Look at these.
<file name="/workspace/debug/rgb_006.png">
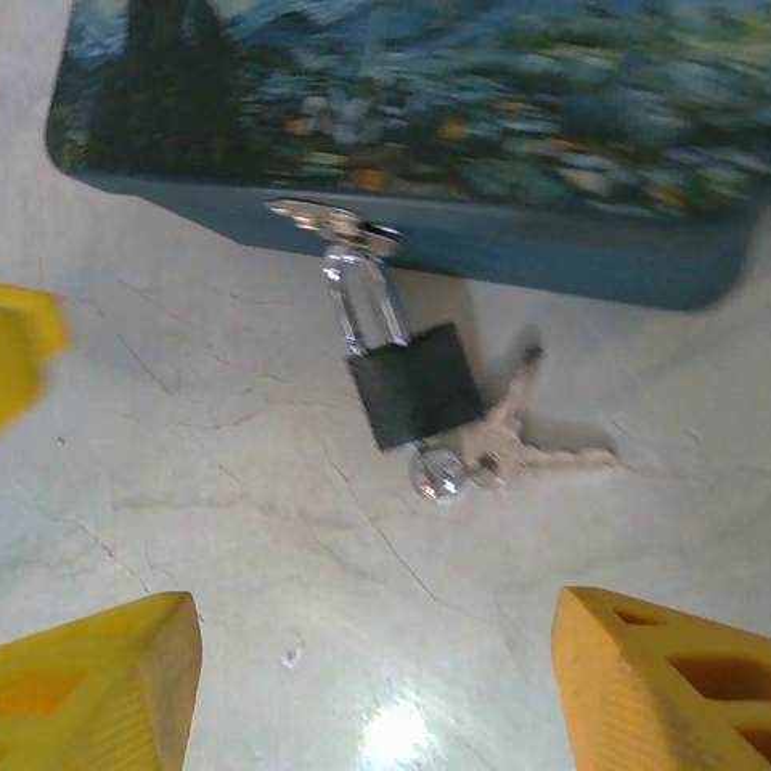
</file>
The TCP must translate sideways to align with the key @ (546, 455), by 48 millimeters to the right.
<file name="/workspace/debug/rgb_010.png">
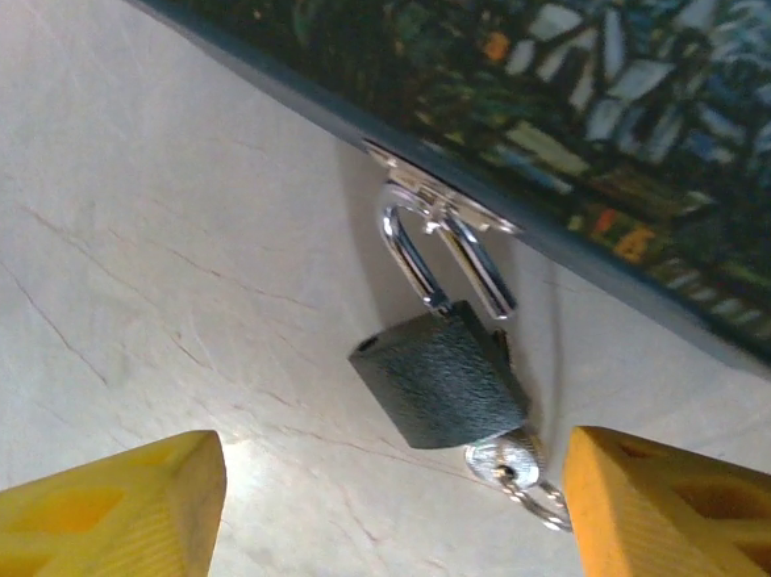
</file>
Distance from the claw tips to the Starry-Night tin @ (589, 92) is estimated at 70 millimeters.
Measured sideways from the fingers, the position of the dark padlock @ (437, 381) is 9 millimeters to the right.
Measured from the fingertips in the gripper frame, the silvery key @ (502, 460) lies 26 millimeters to the right, 23 millimeters down and 21 millimeters forward.
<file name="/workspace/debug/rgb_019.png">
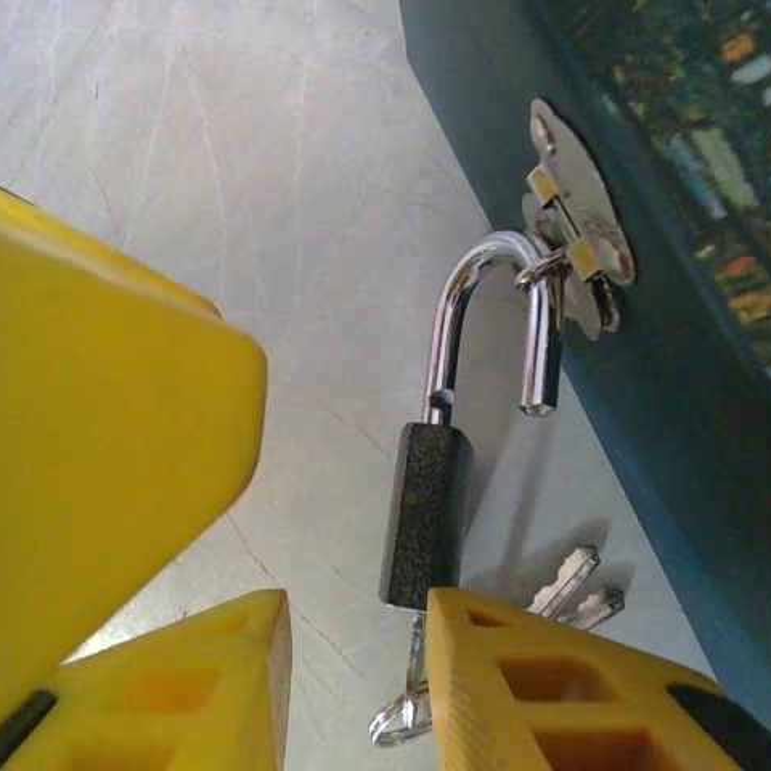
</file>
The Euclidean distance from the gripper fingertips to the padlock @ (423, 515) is 19 millimeters.
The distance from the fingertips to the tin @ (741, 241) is 70 millimeters.
